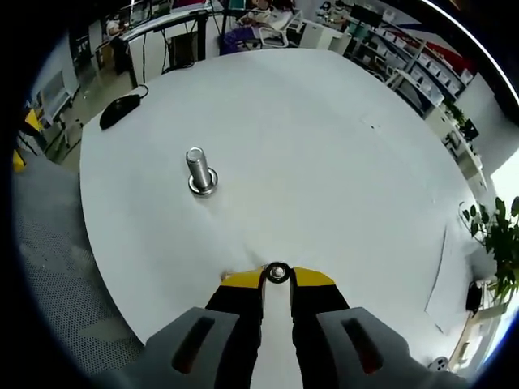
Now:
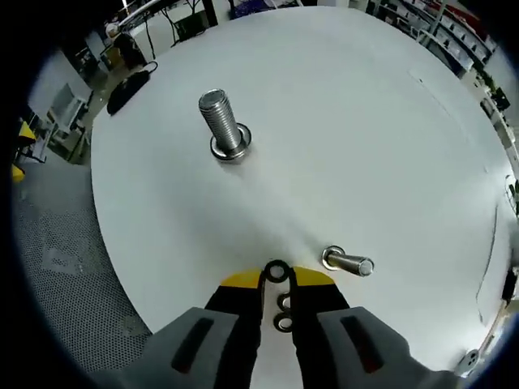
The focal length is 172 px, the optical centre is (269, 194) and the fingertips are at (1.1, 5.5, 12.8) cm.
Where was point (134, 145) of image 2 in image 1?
[123, 165]
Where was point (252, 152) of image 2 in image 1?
[219, 189]
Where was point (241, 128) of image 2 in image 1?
[211, 172]
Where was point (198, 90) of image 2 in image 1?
[179, 129]
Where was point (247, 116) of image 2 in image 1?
[218, 152]
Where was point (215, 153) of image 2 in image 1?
[191, 188]
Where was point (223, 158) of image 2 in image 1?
[196, 193]
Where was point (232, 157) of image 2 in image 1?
[203, 193]
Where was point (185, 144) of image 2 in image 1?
[167, 176]
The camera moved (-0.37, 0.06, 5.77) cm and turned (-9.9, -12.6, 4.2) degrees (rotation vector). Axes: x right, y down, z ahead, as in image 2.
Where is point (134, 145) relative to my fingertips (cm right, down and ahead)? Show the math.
Match in image 1: (123, 165)
Lens distortion: too large to triangulate
Estimated depth ≈ 16.8 cm
Right of the camera ≈ -18.0 cm
Down from the camera ≈ -6.5 cm
Offset = (right, down, depth) - fingertips = (-18.0, -6.5, 16.8) - (1.1, 5.5, 12.8) = (-19.1, -12.0, 4.0) cm
Between the fingers? no
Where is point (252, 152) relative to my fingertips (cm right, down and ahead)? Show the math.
Match in image 1: (219, 189)
Lens distortion: too large to triangulate
Estimated depth ≈ 14.9 cm
Right of the camera = (x - centre x) × depth / focal length = (252 - 269) × 14.9 / 172 = -1.5 cm
Down from the camera = (y - centre y) × depth / focal length = (152 - 194) × 14.9 / 172 = -3.6 cm
Offset = (right, down, depth) - fingertips = (-1.5, -3.6, 14.9) - (1.1, 5.5, 12.8) = (-2.6, -9.1, 2.1) cm
Between the fingers? no
